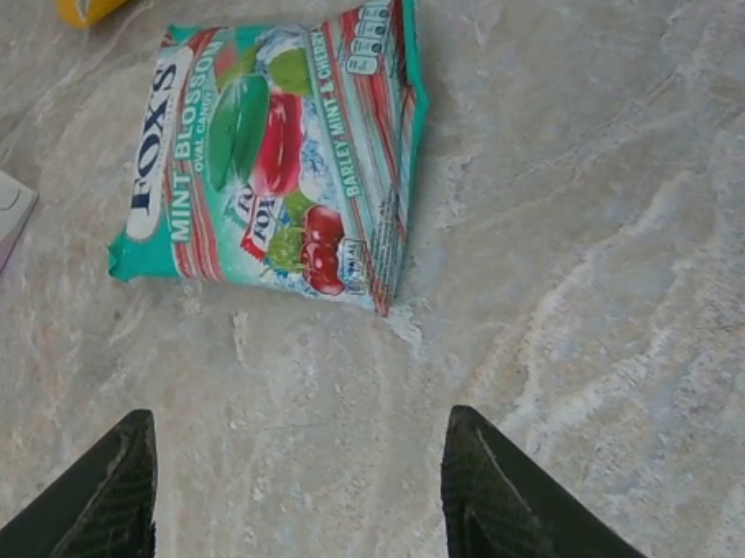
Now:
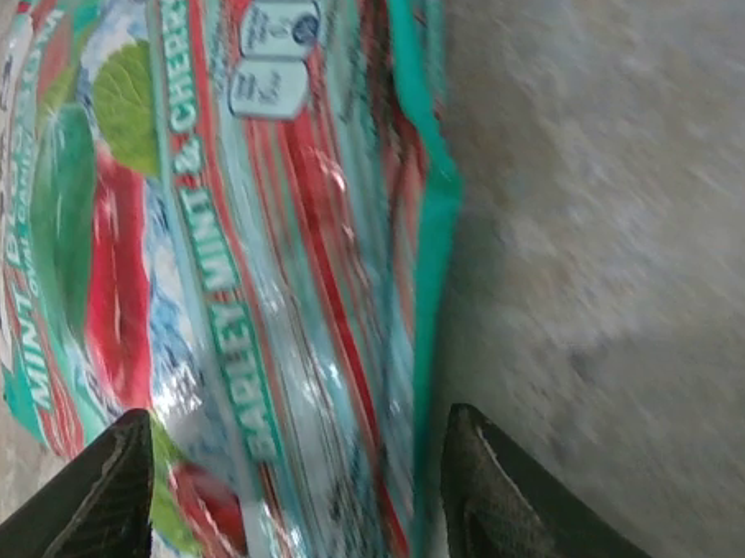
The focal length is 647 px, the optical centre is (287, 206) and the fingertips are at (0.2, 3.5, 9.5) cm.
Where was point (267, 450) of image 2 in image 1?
[355, 191]
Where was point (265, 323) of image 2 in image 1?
[355, 147]
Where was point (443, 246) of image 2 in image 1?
[419, 126]
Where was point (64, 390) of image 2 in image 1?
[205, 223]
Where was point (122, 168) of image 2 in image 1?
[289, 94]
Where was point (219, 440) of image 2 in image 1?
[332, 193]
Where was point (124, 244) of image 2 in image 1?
[289, 123]
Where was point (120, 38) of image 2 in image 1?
[287, 47]
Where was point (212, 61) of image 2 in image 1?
[338, 55]
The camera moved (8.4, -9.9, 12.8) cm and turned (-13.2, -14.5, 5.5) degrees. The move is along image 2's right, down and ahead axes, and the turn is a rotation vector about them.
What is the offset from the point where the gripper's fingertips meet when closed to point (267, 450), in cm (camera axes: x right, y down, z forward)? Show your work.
Match in image 1: (355, 191)
Lens distortion: small
Without the rotation = (355, 191) rotated by (13.2, 14.5, -5.5) degrees = (525, 16)
Shift in y = 16 - 450 = -434 px
Pixels from centre = 16 - 206 = -190 px
Depth = (focal length · move down - pixels from centre · move ahead) / shift = (647 · (-9.9) - (-190) · 12.8) / (-434) = (-6405.3 - (-2432)) / (-434) = -3973.3 / (-434) = 9.2 cm
Right of the camera = (x - centre x) · depth / focal length = (267 - 287) · 9.2 / 647 = -0.3 cm
Down from the camera = (y - centre y) · depth / focal length = (450 - 206) · 9.2 / 647 = 3.5 cm
Offset = (right, down, depth) - fingertips = (-0.3, 3.5, 9.2) - (0.2, 3.5, 9.5) = (-0.5, 0.0, -0.3) cm
Between the fingers? yes
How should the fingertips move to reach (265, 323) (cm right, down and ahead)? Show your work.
Match in image 1: (355, 147)
Lens distortion: small
Without the rotation = (355, 147) rotated by (13.2, 14.5, -5.5) degrees = (523, -34)
Shift in y = -34 - 323 = -357 px
Pixels from centre = -34 - 206 = -240 px
Depth = (focal length · move down - pixels from centre · move ahead) / shift = (647 · (-9.9) - (-240) · 12.8) / (-357) = (-6405.3 - (-3072)) / (-357) = -3333.3 / (-357) = 9.3 cm
Right of the camera = (x - centre x) · depth / focal length = (265 - 287) · 9.3 / 647 = -0.3 cm
Down from the camera = (y - centre y) · depth / focal length = (323 - 206) · 9.3 / 647 = 1.7 cm
Offset = (right, down, depth) - fingertips = (-0.3, 1.7, 9.3) - (0.2, 3.5, 9.5) = (-0.5, -1.8, -0.2) cm
Between the fingers? maybe
